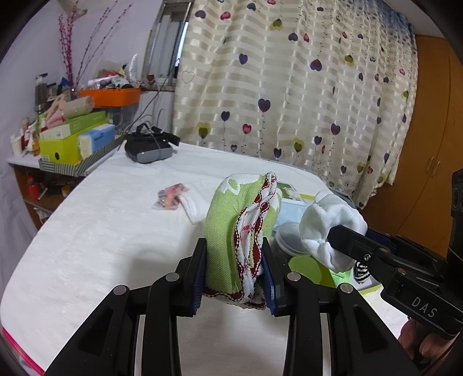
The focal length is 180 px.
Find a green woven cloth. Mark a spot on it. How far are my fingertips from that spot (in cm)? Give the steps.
Where the fingertips would meet: pixel (230, 242), depth ≈ 13.1 cm
Green woven cloth: pixel (245, 205), depth ≈ 12.4 cm
Forward = object depth − fingertip depth = 12.4 − 13.1 = -0.7 cm
Right of the fingertips ≈ 1.0 cm
Down from the fingertips ≈ -2.8 cm
Distance = √(forward² + right² + down²) = √((-0.7)² + 1.0² + (-2.8)²) = 3.1 cm
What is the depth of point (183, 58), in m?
0.504
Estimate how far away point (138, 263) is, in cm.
22.0
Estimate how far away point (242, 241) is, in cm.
10.0
